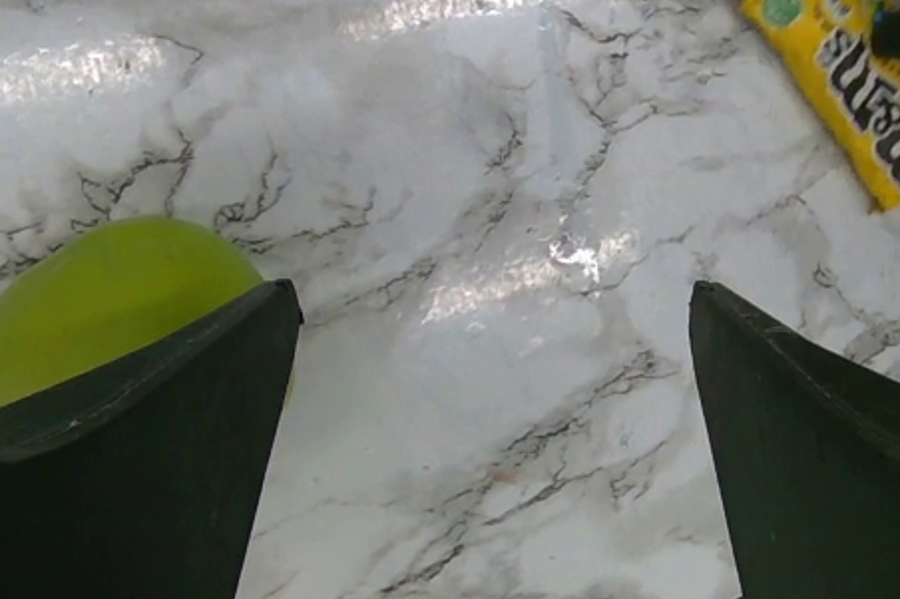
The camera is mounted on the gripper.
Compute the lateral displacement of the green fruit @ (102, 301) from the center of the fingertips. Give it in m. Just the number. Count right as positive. -0.086
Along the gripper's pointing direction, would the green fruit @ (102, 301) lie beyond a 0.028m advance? No.
